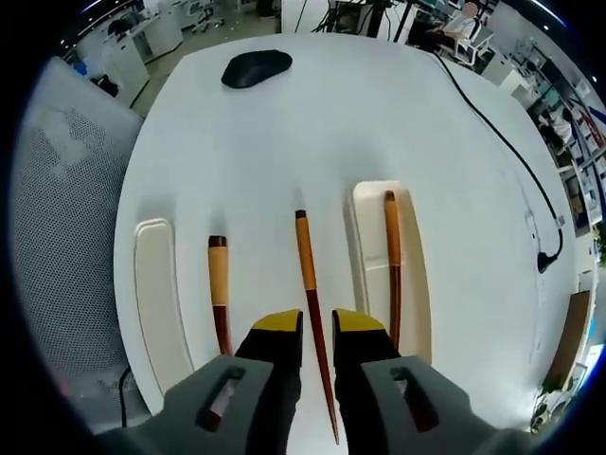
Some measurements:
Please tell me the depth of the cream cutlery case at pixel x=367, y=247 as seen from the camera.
About 157 mm.

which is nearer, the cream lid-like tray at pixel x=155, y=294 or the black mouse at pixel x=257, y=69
The cream lid-like tray, I think.

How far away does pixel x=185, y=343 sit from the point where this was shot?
Estimated at 124 mm.

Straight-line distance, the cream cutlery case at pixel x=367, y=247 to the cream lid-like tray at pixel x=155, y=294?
The distance is about 197 mm.

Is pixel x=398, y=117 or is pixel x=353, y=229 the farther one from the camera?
It's pixel x=398, y=117.

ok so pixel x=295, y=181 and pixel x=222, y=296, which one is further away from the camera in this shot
Pixel x=295, y=181.

